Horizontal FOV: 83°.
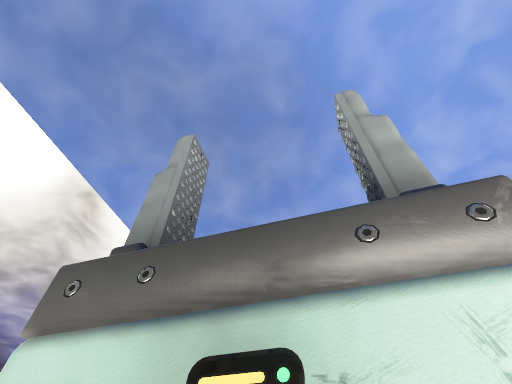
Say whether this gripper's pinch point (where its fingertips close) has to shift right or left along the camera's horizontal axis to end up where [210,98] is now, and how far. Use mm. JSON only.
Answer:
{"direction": "left", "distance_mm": 36}

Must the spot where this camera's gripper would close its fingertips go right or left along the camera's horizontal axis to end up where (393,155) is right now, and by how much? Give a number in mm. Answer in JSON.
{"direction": "right", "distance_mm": 38}

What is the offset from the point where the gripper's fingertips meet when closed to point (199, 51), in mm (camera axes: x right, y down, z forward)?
(-40, -56, 30)

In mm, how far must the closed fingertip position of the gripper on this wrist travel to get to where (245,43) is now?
66

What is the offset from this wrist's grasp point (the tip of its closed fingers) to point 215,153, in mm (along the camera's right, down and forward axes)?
(-37, 1, 79)

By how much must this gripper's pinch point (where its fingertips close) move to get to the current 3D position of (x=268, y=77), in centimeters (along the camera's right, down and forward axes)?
(0.3, -4.4, 4.1)

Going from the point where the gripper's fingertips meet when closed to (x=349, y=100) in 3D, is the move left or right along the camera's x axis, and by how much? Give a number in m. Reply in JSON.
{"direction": "right", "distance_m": 0.035}

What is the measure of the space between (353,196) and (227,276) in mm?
218

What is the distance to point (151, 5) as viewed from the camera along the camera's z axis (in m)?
0.16

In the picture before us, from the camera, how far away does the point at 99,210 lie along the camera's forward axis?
28.5 centimetres

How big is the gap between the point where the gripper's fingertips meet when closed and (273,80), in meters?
0.06

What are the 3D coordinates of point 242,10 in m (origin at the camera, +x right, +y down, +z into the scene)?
(-0.008, -0.103, 0.165)

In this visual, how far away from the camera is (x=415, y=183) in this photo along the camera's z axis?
8.1cm

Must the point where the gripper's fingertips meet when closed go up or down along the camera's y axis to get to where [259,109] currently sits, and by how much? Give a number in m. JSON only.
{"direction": "up", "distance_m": 0.027}

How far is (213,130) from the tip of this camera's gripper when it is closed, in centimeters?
7.7

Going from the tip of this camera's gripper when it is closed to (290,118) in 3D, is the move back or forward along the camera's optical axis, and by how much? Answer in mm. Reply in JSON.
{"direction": "forward", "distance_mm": 59}

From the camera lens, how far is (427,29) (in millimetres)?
171

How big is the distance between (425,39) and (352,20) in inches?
1.85

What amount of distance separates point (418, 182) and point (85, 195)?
0.28m

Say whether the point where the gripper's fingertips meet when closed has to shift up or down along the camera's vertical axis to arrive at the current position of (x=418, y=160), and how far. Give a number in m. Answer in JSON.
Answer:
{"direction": "down", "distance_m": 0.022}
